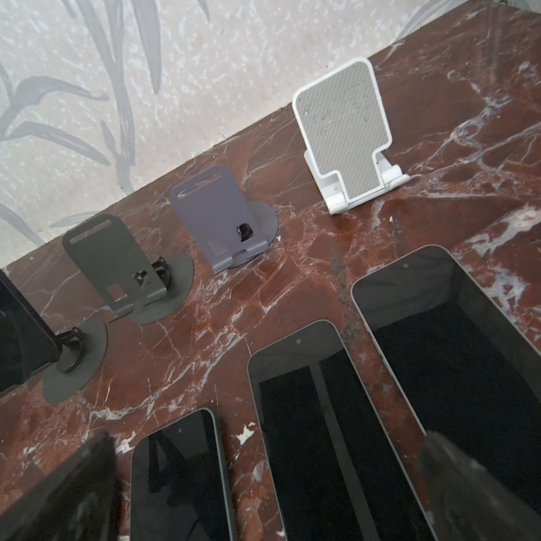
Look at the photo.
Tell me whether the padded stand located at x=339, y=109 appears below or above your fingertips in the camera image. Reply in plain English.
The padded stand located at x=339, y=109 appears above the fingertips in the camera image.
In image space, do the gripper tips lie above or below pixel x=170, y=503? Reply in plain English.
In the camera image, the gripper tips are above pixel x=170, y=503.
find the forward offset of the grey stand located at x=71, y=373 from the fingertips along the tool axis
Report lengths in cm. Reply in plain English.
The grey stand located at x=71, y=373: 17.8 cm.
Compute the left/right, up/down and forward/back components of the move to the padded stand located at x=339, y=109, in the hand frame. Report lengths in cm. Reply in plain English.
Shift 6.4 cm to the right, 8.7 cm up and 21.2 cm forward.
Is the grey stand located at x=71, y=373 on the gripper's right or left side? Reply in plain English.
Confirmed: left.
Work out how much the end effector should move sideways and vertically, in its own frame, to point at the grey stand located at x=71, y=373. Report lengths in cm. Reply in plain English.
Aligning the claw with the grey stand located at x=71, y=373 in the gripper's frame takes 19.4 cm to the left and 14.0 cm down.
